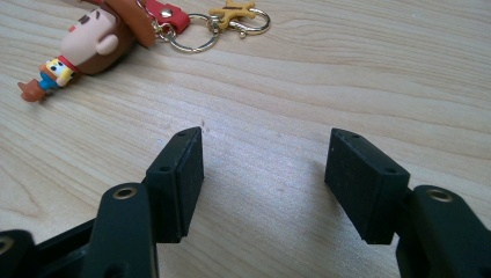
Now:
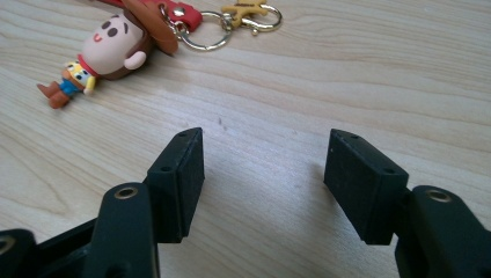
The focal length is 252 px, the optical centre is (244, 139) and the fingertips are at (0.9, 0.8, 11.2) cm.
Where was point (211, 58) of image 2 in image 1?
[197, 60]
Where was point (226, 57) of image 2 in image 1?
[212, 59]
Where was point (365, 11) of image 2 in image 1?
[353, 16]
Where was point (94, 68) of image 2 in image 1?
[69, 59]
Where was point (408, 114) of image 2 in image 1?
[394, 118]
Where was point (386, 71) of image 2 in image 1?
[373, 75]
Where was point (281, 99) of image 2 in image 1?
[267, 101]
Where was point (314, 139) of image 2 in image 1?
[298, 142]
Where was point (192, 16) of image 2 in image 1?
[180, 18]
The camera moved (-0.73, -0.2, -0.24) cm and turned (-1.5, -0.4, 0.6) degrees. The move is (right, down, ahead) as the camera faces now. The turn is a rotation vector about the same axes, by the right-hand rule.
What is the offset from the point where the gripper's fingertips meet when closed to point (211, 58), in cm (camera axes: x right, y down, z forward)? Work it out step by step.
In image 1: (197, 60)
Lens distortion: small
With the camera's turn undone = (197, 60) rotated by (1.5, 0.4, -0.6) degrees = (198, 53)
Disparity in x = 198 - 211 = -13 px
Pixels from centre = 198 - 244 = -46 px
Depth = (focal length * move right - pixels from centre * move ahead) / disparity = (252 * (-0.73) - (-46) * (-0.24)) / (-13) = (-183.96 - 11.04) / (-13) = -195 / (-13) = 15.0 cm
Right of the camera = (x - centre x) * depth / focal length = (211 - 244) * 15.0 / 252 = -2.0 cm
Down from the camera = (y - centre y) * depth / focal length = (58 - 139) * 15.0 / 252 = -4.8 cm
Offset = (right, down, depth) - fingertips = (-2.0, -4.8, 15.0) - (0.9, 0.8, 11.2) = (-2.9, -5.6, 3.8) cm
Between the fingers? no
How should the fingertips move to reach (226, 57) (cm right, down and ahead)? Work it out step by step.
In image 1: (212, 59)
Lens distortion: small
With the camera's turn undone = (212, 59) rotated by (1.5, 0.4, -0.6) degrees = (213, 52)
Disparity in x = 213 - 226 = -13 px
Pixels from centre = 213 - 244 = -31 px
Depth = (focal length * move right - pixels from centre * move ahead) / disparity = (252 * (-0.73) - (-31) * (-0.24)) / (-13) = (-183.96 - 7.44) / (-13) = -191.4 / (-13) = 14.7 cm
Right of the camera = (x - centre x) * depth / focal length = (226 - 244) * 14.7 / 252 = -1.0 cm
Down from the camera = (y - centre y) * depth / focal length = (57 - 139) * 14.7 / 252 = -4.8 cm
Offset = (right, down, depth) - fingertips = (-1.0, -4.8, 14.7) - (0.9, 0.8, 11.2) = (-1.9, -5.6, 3.5) cm
Between the fingers? no
